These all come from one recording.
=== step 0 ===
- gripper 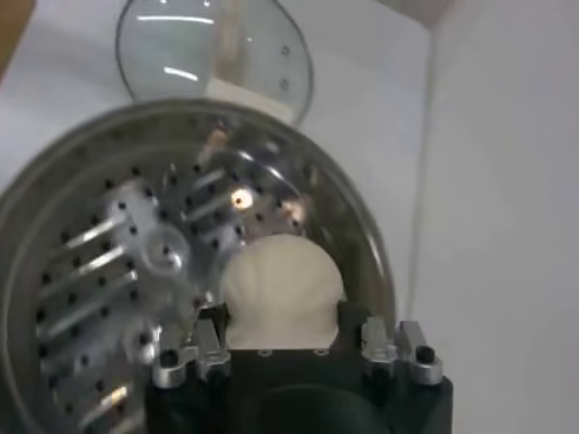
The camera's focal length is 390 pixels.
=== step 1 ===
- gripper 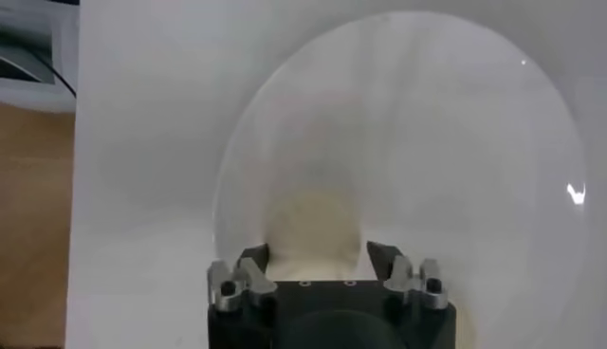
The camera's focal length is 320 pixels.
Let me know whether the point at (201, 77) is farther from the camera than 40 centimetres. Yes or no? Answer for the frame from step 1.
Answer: No.
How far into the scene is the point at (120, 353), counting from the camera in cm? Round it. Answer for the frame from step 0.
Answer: Around 29 centimetres.
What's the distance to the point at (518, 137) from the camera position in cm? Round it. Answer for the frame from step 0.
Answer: Around 47 centimetres.
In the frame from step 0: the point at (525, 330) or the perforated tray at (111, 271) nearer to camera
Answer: The perforated tray at (111, 271).
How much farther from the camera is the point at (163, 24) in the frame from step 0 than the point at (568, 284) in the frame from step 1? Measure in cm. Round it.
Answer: 25 centimetres.
